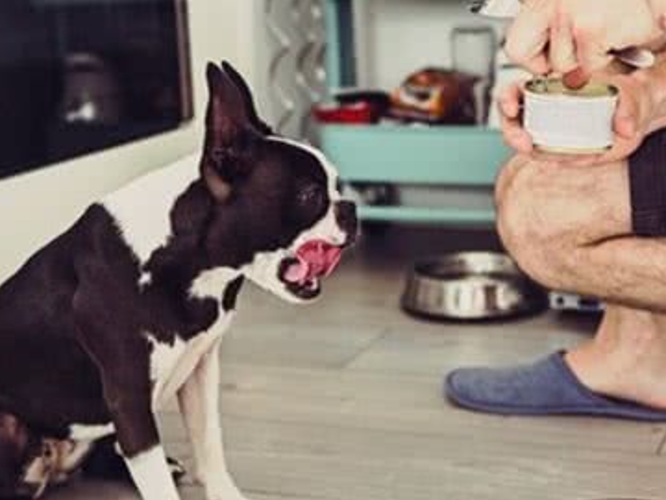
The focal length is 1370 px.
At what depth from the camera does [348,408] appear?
1897 mm

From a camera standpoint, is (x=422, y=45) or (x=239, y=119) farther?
(x=422, y=45)

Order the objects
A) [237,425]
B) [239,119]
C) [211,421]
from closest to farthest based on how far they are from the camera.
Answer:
[239,119] < [211,421] < [237,425]

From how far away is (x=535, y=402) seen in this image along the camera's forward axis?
6.00 feet

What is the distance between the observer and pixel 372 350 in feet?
7.05

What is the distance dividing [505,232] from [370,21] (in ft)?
3.92

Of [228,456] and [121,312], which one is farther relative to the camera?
[228,456]

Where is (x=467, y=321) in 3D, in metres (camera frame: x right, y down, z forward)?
(0.22, 0.12, 2.27)

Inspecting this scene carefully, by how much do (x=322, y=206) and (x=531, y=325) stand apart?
39.1 inches

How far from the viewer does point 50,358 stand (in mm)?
1461

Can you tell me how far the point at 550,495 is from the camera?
1.58m

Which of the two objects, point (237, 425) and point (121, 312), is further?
point (237, 425)

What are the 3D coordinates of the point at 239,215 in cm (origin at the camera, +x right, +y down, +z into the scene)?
(-9, -3, 132)

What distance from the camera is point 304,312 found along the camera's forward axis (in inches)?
93.4

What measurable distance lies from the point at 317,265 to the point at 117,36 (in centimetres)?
107

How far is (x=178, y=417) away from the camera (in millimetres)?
1884

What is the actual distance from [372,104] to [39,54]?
2.17 feet

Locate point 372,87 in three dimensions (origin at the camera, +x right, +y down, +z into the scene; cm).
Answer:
(8, -34, 285)

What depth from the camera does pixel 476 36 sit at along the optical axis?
2610 millimetres

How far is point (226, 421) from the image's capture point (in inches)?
73.6

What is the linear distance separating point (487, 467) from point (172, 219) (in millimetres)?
549

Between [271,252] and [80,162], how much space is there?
0.75 meters

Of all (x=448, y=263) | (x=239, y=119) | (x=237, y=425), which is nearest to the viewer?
(x=239, y=119)
